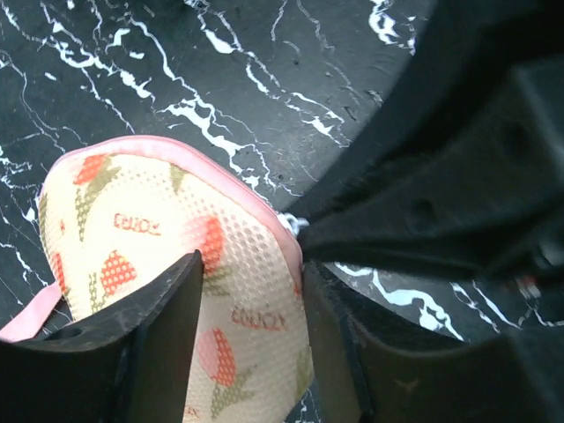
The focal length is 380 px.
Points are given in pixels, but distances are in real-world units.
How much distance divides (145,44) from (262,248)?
0.227 metres

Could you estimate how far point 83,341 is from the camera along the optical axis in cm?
6.4

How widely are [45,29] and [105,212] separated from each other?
21.8 centimetres

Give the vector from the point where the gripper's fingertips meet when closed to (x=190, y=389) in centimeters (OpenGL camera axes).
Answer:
(-2.5, -5.2, -0.3)

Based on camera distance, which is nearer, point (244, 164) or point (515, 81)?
point (515, 81)

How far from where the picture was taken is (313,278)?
0.386 feet

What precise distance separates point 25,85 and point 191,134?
0.446ft

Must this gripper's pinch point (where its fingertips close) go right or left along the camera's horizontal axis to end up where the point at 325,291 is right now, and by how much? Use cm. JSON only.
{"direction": "right", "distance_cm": 2.4}

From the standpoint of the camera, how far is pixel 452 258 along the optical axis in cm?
12.9

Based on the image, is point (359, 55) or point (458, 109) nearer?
point (458, 109)

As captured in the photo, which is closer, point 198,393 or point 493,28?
point 493,28

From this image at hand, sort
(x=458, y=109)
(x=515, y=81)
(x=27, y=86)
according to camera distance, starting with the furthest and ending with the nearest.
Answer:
(x=27, y=86)
(x=458, y=109)
(x=515, y=81)

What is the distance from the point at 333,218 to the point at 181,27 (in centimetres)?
23.3

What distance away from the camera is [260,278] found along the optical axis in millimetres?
137

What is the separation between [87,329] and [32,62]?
29.4 cm

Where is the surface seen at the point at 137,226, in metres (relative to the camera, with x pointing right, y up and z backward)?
(-0.060, -0.006, -0.154)

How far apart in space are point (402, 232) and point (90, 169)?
129mm

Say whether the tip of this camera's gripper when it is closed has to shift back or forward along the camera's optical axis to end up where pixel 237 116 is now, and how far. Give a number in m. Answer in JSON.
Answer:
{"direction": "forward", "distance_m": 0.137}

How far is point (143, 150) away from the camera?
0.153 m

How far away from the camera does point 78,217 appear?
0.534 feet

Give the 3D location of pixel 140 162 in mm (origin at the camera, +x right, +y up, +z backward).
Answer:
(-58, 20, -152)

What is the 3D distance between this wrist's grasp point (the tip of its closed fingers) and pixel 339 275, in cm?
14.7

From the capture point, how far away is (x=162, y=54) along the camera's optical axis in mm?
286

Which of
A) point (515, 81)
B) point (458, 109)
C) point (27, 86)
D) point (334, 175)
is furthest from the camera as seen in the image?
point (27, 86)

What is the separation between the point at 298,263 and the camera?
139mm

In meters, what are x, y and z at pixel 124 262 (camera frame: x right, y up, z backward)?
(-0.067, -0.022, -0.157)

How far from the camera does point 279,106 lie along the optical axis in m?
0.287
